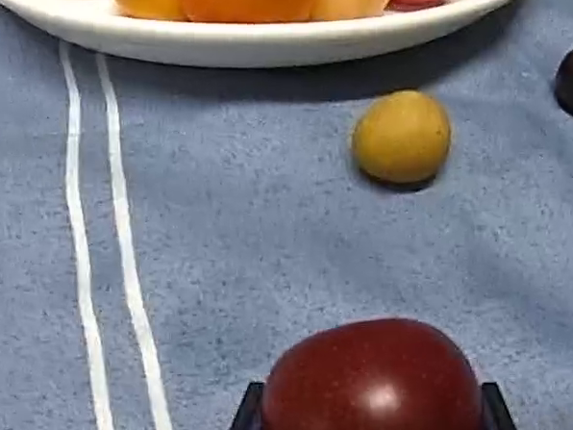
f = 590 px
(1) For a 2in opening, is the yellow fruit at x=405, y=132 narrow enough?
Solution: Yes.
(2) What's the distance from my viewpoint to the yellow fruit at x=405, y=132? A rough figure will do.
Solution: 16cm.
